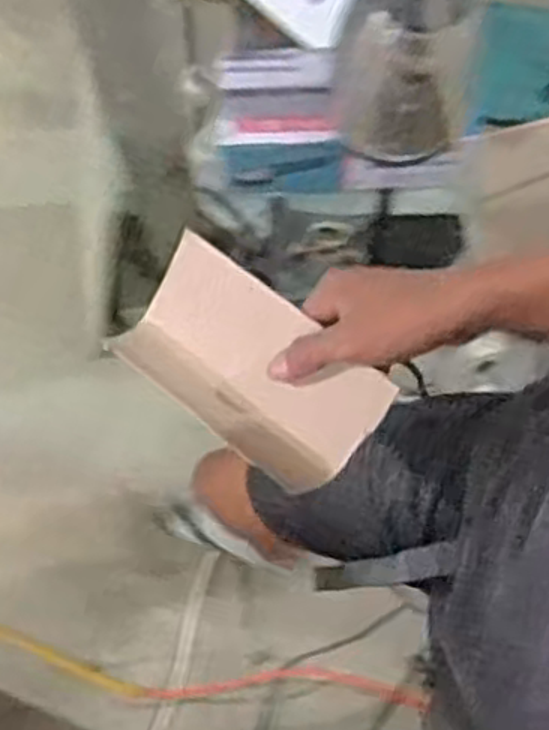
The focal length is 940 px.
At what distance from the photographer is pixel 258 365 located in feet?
2.031

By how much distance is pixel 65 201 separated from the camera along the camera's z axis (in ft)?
5.904

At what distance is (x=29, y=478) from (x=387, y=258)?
729 mm

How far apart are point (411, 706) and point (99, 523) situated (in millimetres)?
602

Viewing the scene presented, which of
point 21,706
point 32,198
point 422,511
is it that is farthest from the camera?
point 32,198

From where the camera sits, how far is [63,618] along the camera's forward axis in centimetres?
152.8

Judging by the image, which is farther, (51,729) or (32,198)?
(32,198)

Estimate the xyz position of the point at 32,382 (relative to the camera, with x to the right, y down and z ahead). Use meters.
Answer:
(-0.420, 0.032, 1.637)

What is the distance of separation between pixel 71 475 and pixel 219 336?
103.3 cm

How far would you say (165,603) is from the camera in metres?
1.550

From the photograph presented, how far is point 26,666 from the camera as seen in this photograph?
1.510m

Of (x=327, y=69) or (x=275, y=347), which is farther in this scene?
(x=327, y=69)

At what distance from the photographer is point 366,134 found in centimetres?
102.7

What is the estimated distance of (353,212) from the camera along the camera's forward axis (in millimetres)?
1218

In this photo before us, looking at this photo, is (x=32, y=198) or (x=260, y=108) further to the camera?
(x=32, y=198)

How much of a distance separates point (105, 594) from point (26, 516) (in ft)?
0.615

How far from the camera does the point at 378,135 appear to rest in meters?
1.028

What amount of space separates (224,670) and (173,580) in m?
0.173

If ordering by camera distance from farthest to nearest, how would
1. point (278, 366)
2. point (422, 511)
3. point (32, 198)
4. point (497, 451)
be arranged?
point (32, 198) → point (422, 511) → point (497, 451) → point (278, 366)

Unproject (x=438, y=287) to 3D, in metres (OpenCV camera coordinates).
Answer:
(0.097, -0.046, 0.561)

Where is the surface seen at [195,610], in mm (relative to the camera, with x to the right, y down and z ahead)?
(-133, 414, 1550)

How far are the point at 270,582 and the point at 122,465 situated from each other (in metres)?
0.324

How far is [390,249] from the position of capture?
1279 millimetres
